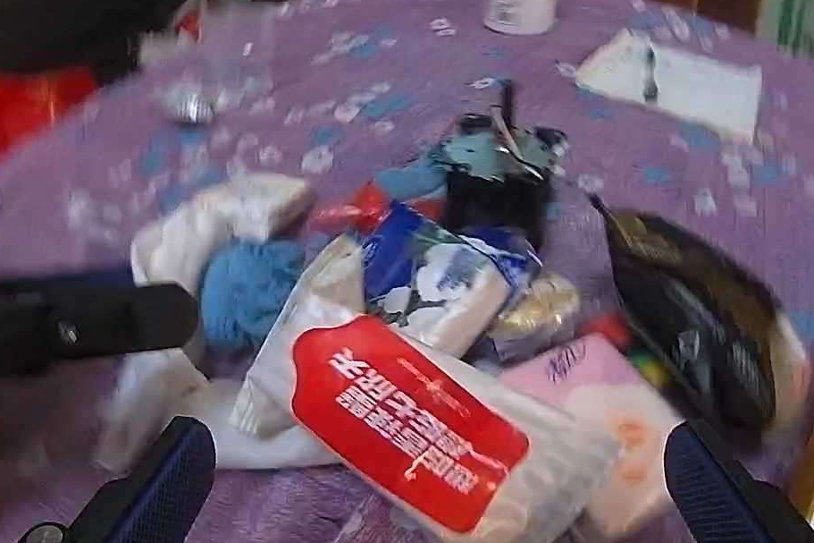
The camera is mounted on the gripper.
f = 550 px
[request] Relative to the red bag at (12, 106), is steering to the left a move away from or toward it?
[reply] toward
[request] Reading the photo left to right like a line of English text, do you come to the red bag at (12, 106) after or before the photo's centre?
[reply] before
